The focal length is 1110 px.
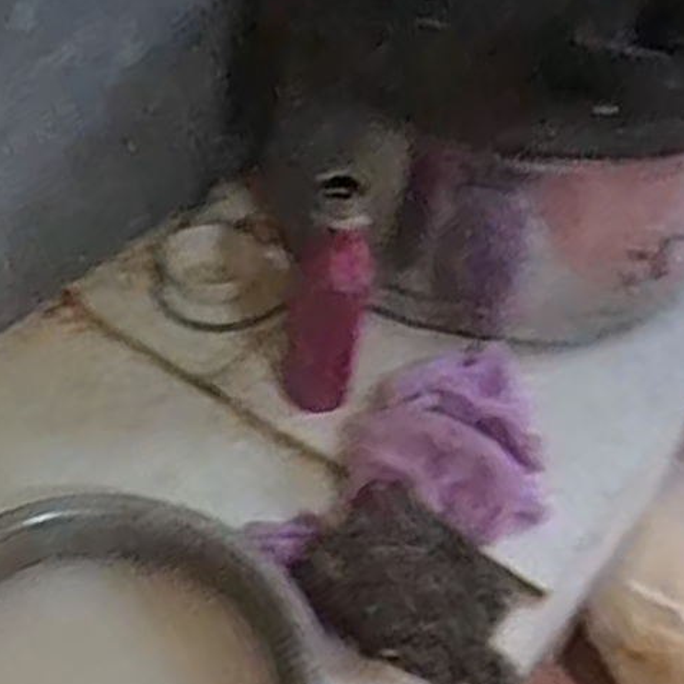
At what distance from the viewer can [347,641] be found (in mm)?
930

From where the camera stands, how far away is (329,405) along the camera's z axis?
110.8cm

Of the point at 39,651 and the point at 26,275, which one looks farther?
the point at 26,275

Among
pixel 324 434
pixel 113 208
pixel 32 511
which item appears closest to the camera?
pixel 32 511

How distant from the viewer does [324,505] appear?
106.0 cm

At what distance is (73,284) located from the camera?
1.224m

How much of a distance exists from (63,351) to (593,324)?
0.571m

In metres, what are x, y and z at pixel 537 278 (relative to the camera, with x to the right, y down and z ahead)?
(0.205, -0.066, 1.195)

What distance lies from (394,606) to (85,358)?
439 mm

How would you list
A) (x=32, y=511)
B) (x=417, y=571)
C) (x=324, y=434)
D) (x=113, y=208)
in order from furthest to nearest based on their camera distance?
1. (x=113, y=208)
2. (x=324, y=434)
3. (x=417, y=571)
4. (x=32, y=511)

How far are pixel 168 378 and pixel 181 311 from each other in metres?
0.084

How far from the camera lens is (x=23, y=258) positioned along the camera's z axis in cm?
116.5

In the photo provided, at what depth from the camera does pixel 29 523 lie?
857 mm

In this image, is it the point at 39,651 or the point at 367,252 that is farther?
the point at 367,252

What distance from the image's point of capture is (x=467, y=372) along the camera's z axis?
1140 millimetres

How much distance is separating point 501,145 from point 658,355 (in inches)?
12.94

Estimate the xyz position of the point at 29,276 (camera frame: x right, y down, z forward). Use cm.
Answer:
(-33.5, -7.0, 118.6)

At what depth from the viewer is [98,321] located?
3.937 ft

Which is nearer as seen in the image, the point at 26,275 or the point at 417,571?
the point at 417,571

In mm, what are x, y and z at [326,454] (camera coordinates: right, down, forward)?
(-15, 111, 1099)

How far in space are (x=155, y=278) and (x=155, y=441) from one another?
20.7 centimetres

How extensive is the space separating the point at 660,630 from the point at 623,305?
17.48 inches

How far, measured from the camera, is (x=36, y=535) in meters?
0.853
